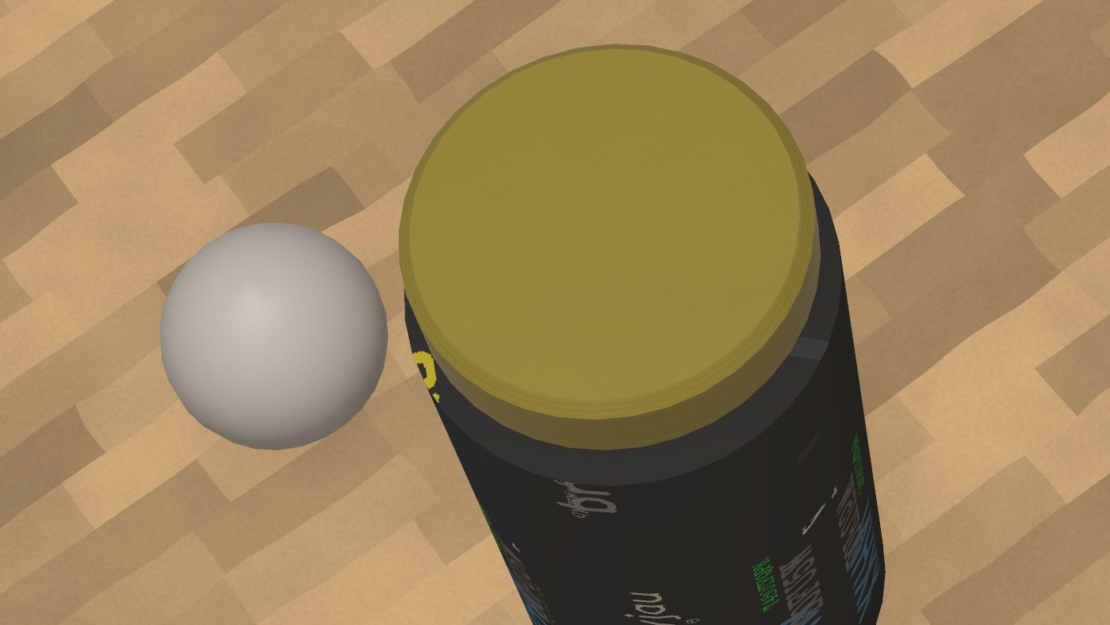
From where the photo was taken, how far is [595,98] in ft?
1.51

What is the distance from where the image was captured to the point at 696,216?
0.45 m

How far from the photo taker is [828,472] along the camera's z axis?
1.612 feet

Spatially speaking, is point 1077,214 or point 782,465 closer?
point 782,465

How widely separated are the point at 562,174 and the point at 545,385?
33mm

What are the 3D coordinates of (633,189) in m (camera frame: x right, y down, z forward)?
(0.011, -0.018, 0.454)

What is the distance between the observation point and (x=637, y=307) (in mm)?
445

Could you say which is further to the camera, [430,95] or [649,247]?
[430,95]

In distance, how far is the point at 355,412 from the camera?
59.3cm

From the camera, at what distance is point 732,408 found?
17.73 inches

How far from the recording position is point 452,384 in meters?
0.46

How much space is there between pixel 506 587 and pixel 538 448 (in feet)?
0.45

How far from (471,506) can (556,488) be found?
0.14m

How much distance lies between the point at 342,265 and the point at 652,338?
15.3cm

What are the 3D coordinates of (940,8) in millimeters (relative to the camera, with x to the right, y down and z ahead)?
(77, -60, 630)

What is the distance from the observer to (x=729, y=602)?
1.654 feet

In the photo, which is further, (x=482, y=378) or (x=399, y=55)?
(x=399, y=55)
